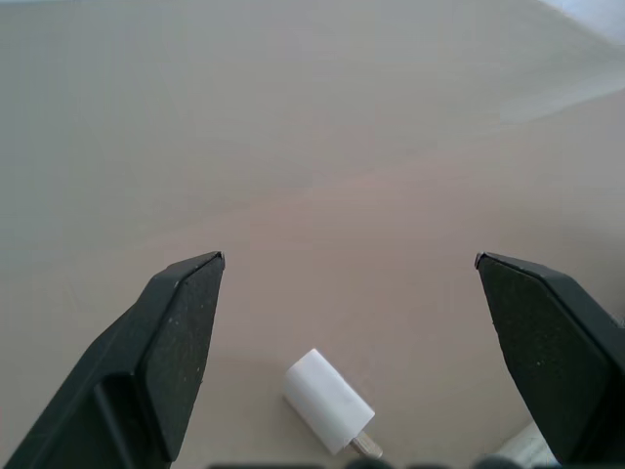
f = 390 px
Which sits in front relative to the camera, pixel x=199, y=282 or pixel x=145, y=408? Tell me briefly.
Pixel x=145, y=408, I think.
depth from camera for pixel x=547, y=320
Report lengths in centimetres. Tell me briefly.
Somewhere near 7.4 centimetres.
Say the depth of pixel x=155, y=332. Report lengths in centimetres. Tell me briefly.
That's 6.4 centimetres.
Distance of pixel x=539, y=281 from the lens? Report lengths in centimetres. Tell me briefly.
Pixel x=539, y=281 sits about 7.7 centimetres away.
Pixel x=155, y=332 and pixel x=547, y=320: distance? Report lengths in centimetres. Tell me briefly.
They're about 7.2 centimetres apart.
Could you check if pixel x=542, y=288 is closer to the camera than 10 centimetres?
yes
